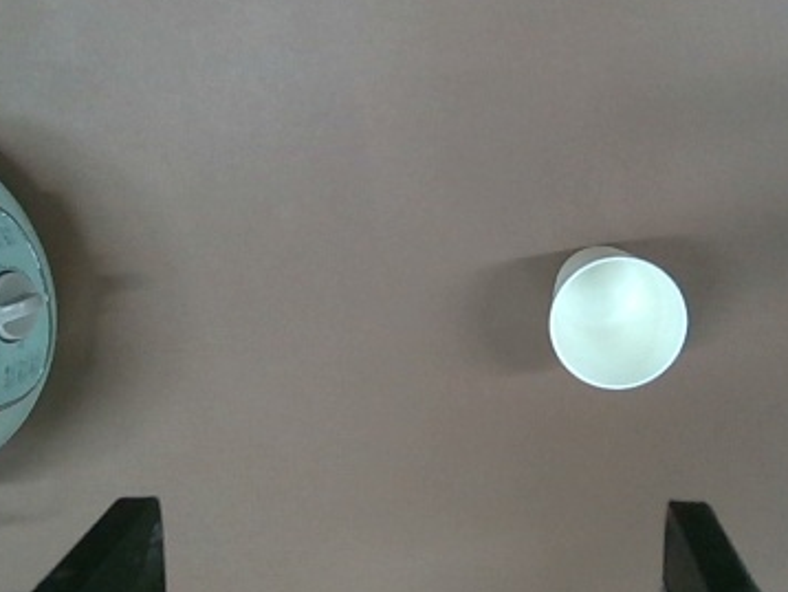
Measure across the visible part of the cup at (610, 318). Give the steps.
Physical size ≈ 7.7 cm
Opposite edges: (551, 318), (687, 318)
Size in the image = 687 − 551 = 136 px
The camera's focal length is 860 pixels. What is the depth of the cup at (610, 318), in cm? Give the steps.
Distance = focal length × physical size / size in the image = 860 × 7.7 / 136 = 48.7 cm
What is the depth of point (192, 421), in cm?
58.3
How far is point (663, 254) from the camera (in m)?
0.556
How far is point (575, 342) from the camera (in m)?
0.505
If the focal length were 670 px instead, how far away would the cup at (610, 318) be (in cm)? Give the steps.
Distance = focal length × physical size / size in the image = 670 × 7.7 / 136 = 37.9 cm
